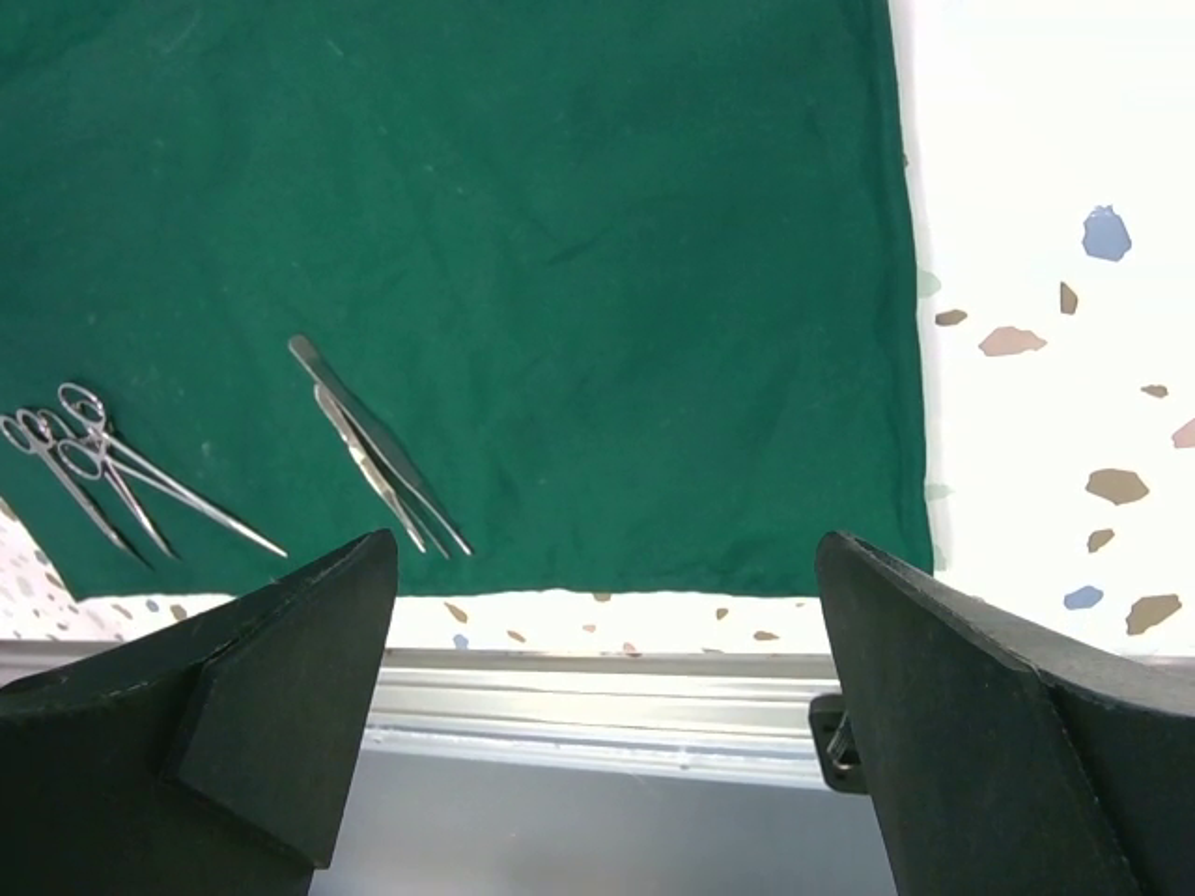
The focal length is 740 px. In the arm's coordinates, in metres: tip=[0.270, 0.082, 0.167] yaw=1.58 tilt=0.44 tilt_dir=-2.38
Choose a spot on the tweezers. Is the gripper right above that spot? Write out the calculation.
Tweezers: at (376, 448)
Spot straight below the gripper: (737, 297)
Error right in the picture ≈ -0.175 m
Error up in the picture ≈ -0.099 m
Picture right, in the arm's axes = (cos(yaw), sin(yaw)) = (cos(1.58), sin(1.58)) = (-0.009, 1.000)
Picture up, in the arm's axes = (-sin(yaw), cos(yaw)) = (-1.000, -0.009)
Move = error right * picture right + error up * picture up = -0.175 * (-0.009, 1.000) + (-0.099) * (-1.000, -0.009) = (0.101, -0.174) m
Target = tip + move = (0.270, 0.082) + (0.101, -0.174) = (0.371, -0.092) m
Distance to move = sqrt(0.101^2 + (-0.174)^2) = 0.201 m
Lined up (within 0.02 m)? 0.201 >= 0.02, so no
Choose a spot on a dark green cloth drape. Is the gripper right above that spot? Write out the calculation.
Dark green cloth drape: at (594, 241)
Spot straight below the gripper: (737, 297)
Error right in the picture ≈ -0.056 m
Error up in the picture ≈ 0.016 m
Picture right, in the arm's axes = (cos(yaw), sin(yaw)) = (cos(1.58), sin(1.58)) = (-0.009, 1.000)
Picture up, in the arm's axes = (-sin(yaw), cos(yaw)) = (-1.000, -0.009)
Move = error right * picture right + error up * picture up = -0.056 * (-0.009, 1.000) + 0.016 * (-1.000, -0.009) = (-0.015, -0.056) m
Target = tip + move = (0.270, 0.082) + (-0.015, -0.056) = (0.255, 0.026) m
Distance to move = sqrt((-0.015)^2 + (-0.056)^2) = 0.058 m
Lined up (within 0.02 m)? 0.058 >= 0.02, so no
